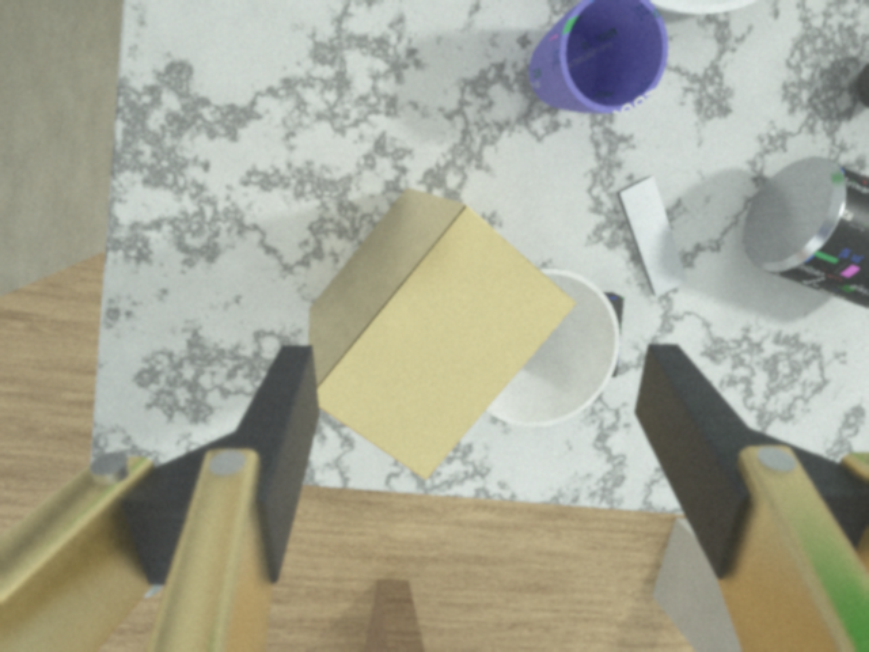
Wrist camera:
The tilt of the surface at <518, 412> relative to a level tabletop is 63 degrees.
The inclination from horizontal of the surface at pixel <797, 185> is 90 degrees.
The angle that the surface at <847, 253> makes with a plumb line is 67 degrees.
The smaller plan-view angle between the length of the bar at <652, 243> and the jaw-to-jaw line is 65 degrees.
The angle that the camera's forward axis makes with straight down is 18 degrees.
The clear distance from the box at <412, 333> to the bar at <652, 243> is 97 mm.
